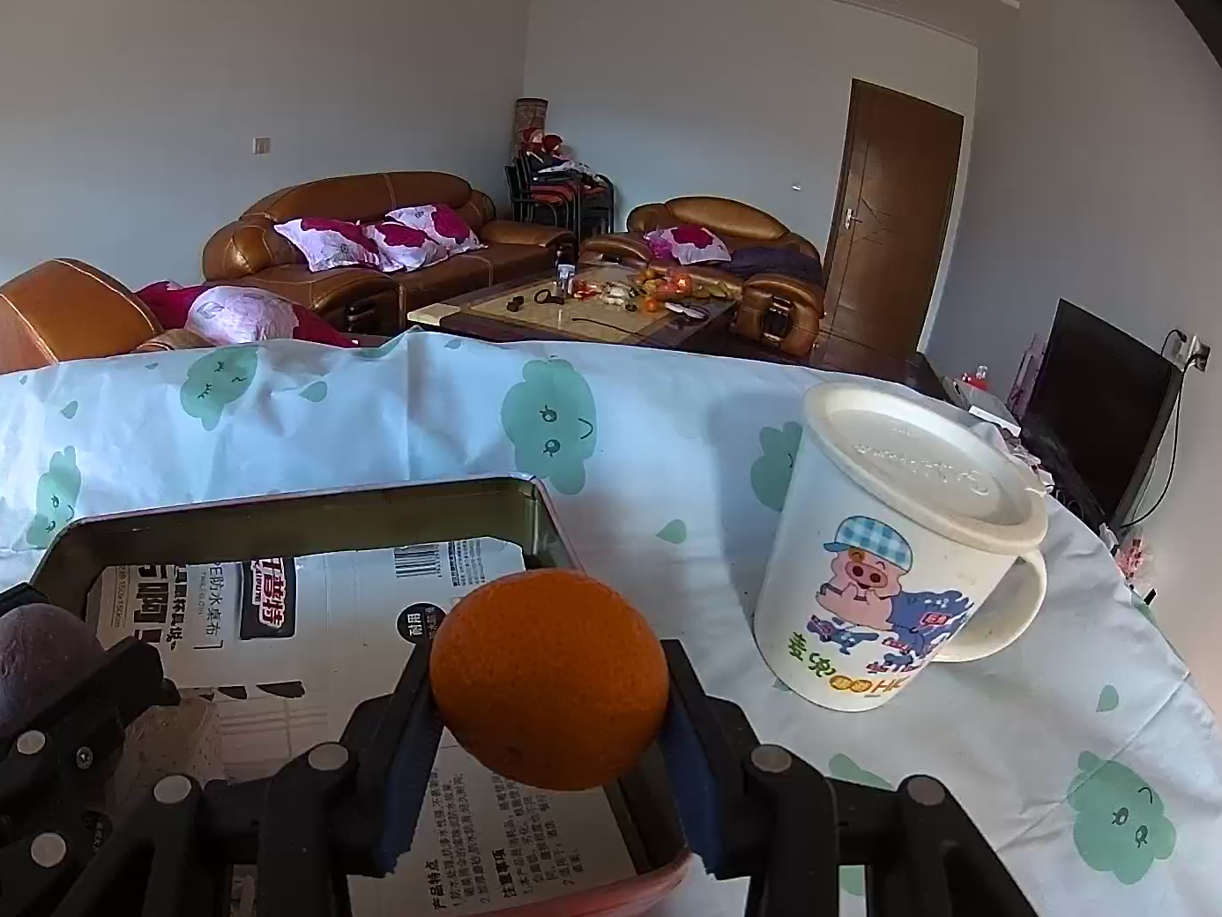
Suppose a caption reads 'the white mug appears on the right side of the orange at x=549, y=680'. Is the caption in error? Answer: No
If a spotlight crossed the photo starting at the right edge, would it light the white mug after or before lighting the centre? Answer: Before
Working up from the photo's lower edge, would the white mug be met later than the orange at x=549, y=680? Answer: Yes
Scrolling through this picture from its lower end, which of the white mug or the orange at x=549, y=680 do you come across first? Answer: The orange
